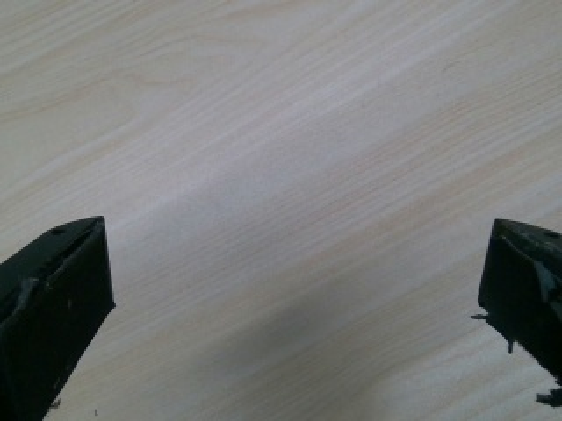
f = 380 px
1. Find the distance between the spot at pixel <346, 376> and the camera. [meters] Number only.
0.144
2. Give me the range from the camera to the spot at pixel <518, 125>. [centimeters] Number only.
16.6
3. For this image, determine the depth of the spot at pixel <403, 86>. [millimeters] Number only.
173
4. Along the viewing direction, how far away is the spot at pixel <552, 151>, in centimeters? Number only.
16.2
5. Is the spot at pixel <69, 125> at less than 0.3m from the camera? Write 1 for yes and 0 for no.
1
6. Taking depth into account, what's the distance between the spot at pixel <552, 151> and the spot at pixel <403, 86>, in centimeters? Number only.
6.6
